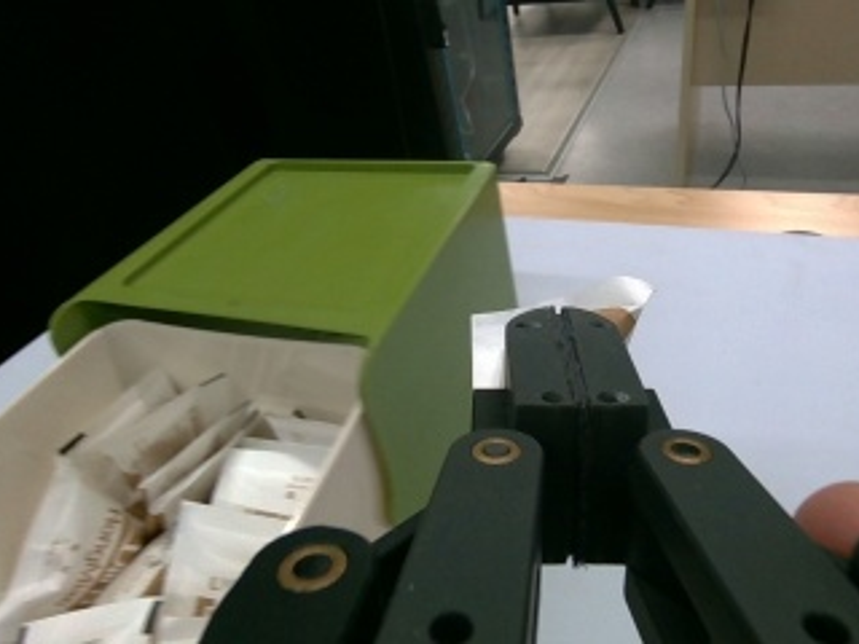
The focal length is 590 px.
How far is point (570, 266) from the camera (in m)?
0.413
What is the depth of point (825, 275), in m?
0.370
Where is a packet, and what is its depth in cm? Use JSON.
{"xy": [84, 532], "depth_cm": 21.0}
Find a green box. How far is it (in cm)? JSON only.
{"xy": [334, 250], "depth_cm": 23.2}
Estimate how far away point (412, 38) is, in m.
1.349
